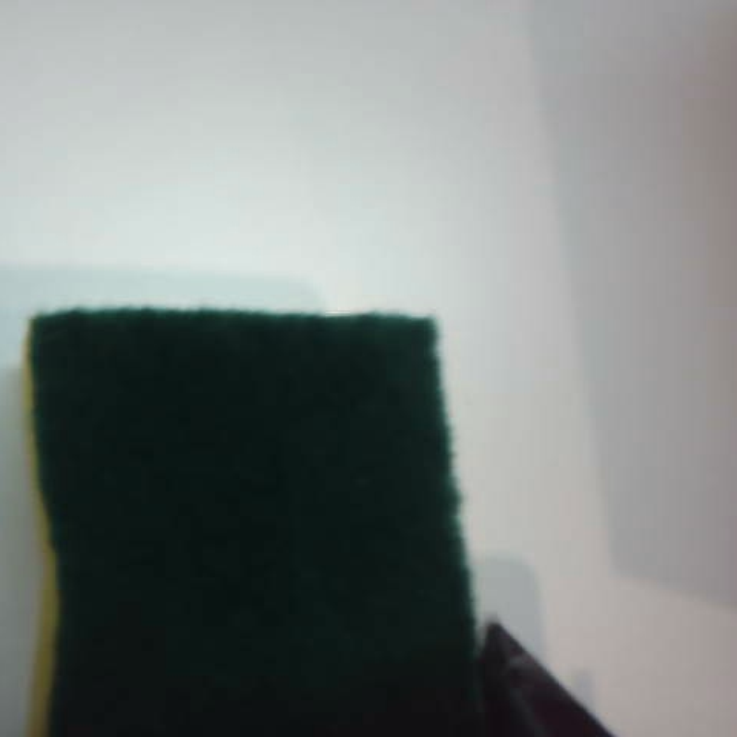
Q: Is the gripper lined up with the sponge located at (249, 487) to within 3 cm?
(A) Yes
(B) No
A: A
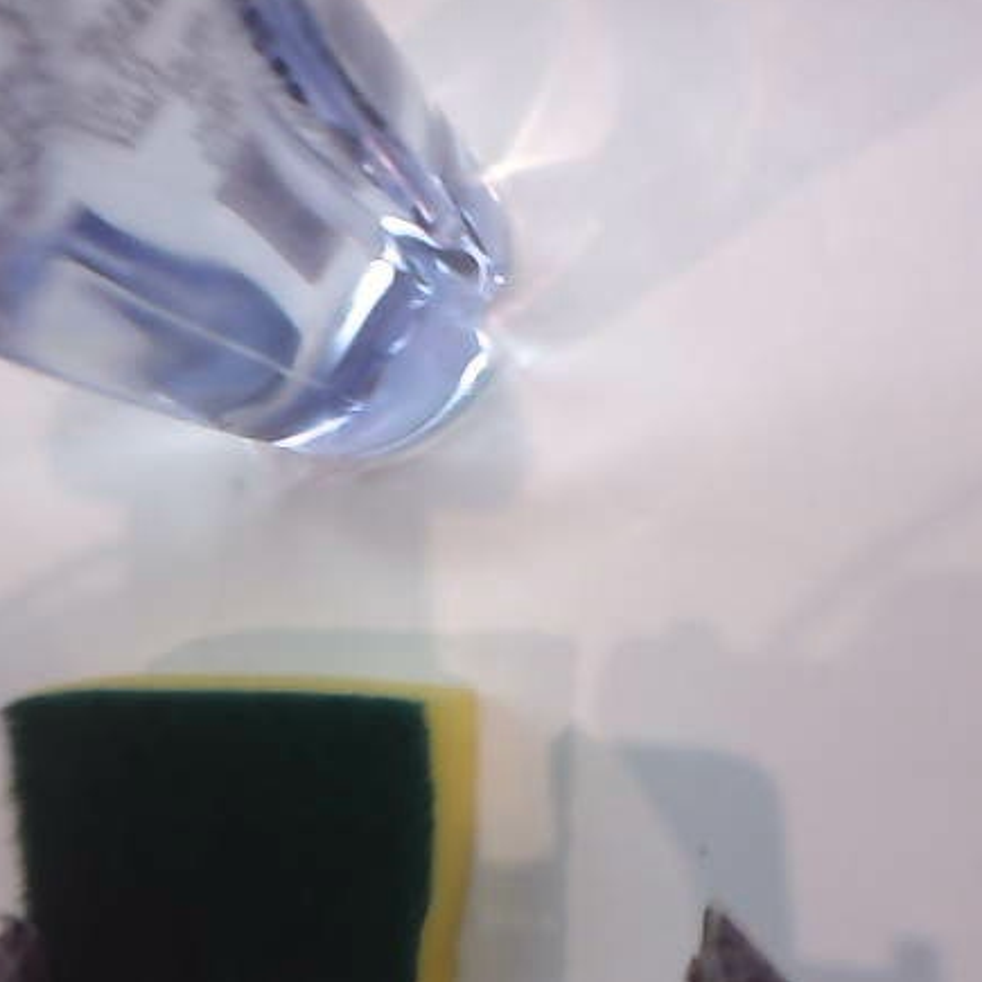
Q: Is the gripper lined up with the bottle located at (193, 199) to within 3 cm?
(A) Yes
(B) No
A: B
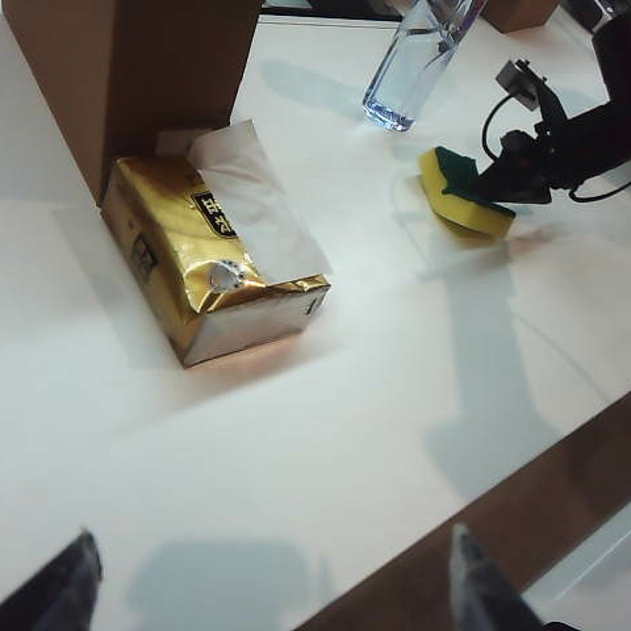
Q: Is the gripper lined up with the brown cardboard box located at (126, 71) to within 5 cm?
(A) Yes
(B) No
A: B
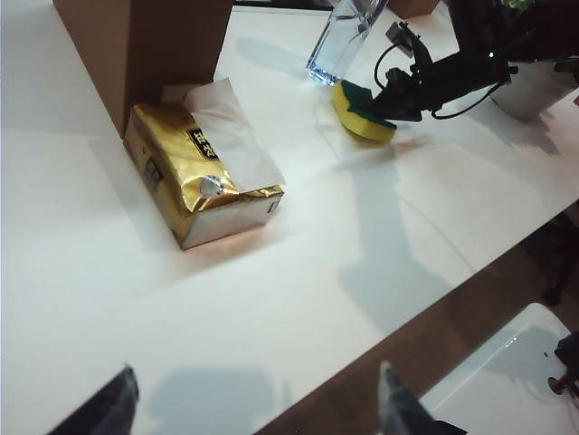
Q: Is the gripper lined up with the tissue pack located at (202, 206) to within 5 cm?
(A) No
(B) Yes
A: A
